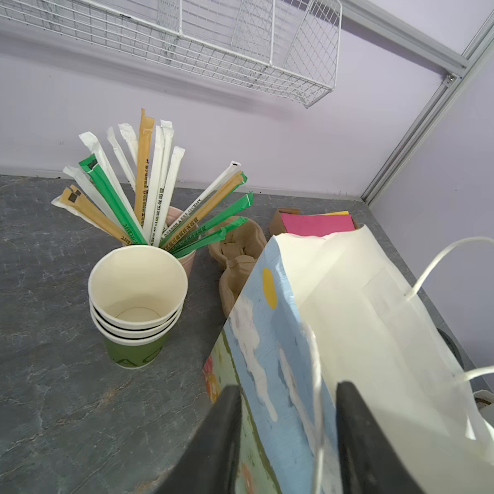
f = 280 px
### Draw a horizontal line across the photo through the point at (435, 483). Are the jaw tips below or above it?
above

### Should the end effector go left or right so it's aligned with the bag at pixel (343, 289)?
right

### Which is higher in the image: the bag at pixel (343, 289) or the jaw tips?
the bag at pixel (343, 289)

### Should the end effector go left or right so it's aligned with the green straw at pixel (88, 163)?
left

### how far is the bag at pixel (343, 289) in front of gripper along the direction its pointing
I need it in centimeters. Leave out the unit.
17.2

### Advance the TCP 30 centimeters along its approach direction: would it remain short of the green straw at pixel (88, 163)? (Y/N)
N

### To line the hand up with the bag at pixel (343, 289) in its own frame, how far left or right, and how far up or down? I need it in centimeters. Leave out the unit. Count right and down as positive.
6.3, 7.8

